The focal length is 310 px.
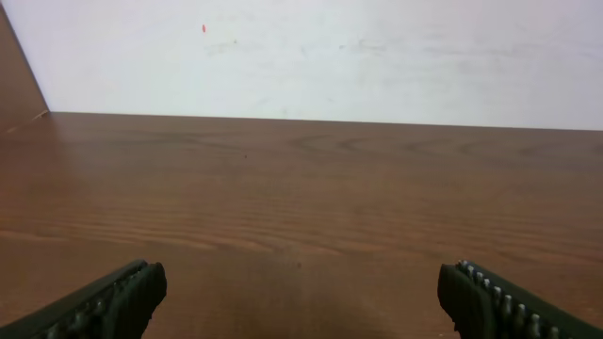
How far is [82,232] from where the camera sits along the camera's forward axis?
34.1 cm

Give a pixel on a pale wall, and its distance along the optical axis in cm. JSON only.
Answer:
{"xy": [301, 47], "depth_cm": 54.6}

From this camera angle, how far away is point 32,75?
58.6 cm

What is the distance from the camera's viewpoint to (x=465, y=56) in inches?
21.42

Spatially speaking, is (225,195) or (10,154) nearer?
(225,195)

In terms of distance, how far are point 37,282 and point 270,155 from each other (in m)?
0.315

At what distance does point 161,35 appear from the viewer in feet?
1.778

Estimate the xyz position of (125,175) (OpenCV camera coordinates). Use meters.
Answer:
(-0.256, 0.008, 0.439)

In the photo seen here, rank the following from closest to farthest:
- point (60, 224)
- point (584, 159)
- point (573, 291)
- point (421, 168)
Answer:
point (573, 291), point (60, 224), point (421, 168), point (584, 159)

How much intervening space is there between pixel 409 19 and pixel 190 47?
38.7 cm

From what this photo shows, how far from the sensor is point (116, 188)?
411mm

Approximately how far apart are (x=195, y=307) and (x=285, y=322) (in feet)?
0.265

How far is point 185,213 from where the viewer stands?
1.221ft

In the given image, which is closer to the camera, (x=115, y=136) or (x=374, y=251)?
(x=374, y=251)

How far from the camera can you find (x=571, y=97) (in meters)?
0.575

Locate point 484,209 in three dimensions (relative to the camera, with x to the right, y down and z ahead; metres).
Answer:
(0.231, 0.051, 0.387)

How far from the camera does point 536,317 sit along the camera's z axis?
6.2 cm

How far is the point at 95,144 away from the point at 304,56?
0.394 m
